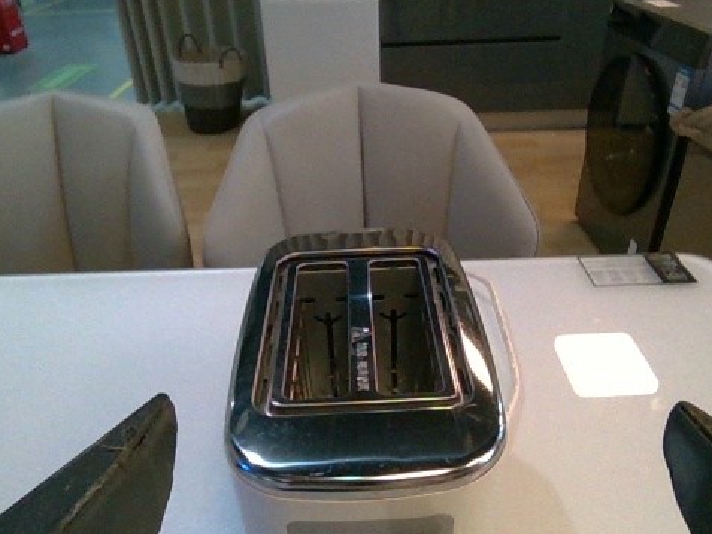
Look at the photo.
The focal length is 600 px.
I'd like the distance from the camera to point x=15, y=400.
about 23.7 in
Give me the range from the camera to the toaster @ x=361, y=412.
about 12.1 in
How far is the white card @ x=606, y=361 to the toaster @ x=361, y=412?
about 16.3 in
